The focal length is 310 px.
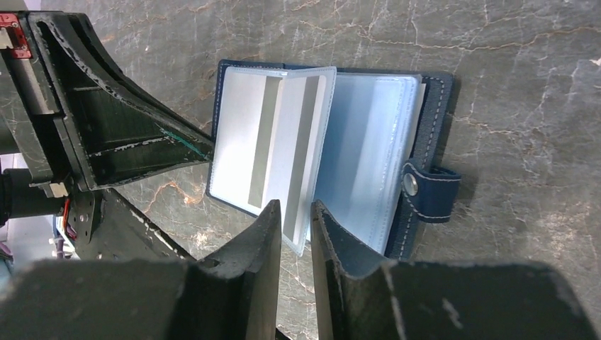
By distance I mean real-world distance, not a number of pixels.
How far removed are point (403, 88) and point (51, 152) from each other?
19.3 centimetres

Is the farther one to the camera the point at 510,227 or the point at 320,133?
the point at 320,133

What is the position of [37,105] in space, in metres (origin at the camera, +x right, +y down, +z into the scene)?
(-0.137, -0.034, 0.159)

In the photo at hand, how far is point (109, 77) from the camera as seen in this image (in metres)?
0.175

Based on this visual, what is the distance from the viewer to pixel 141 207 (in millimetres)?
314

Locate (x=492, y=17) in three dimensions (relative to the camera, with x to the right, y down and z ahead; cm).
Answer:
(8.5, -6.7, 13.3)

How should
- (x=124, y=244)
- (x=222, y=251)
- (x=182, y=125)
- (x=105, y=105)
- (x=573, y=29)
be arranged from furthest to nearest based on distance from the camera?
(x=124, y=244)
(x=182, y=125)
(x=105, y=105)
(x=573, y=29)
(x=222, y=251)

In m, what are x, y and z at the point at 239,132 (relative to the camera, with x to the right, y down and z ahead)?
(-0.041, -0.027, 0.211)

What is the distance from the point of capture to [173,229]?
0.280 m

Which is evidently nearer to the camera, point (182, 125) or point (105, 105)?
point (105, 105)

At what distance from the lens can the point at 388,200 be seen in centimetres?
14.8

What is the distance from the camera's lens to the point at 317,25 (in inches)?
7.32

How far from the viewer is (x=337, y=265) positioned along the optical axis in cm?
7.1

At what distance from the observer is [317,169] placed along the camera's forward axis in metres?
0.163

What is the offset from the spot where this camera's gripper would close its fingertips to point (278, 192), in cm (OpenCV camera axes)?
(-1.1, -0.4, 3.8)

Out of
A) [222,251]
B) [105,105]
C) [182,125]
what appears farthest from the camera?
[182,125]

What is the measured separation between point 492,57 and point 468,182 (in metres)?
0.056

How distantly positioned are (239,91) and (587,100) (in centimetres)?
17.9

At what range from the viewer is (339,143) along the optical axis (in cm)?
16.8

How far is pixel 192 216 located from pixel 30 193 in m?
0.259

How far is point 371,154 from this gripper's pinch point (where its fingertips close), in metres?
0.046

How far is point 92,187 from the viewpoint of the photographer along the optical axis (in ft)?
0.616

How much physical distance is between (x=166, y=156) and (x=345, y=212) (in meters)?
0.129

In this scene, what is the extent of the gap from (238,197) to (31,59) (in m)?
0.133

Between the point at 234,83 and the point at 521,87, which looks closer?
the point at 521,87

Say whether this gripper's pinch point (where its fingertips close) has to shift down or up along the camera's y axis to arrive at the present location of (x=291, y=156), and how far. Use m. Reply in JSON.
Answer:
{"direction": "up", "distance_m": 0.025}

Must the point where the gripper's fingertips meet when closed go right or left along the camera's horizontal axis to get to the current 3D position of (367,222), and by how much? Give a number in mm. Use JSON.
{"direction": "right", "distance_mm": 37}
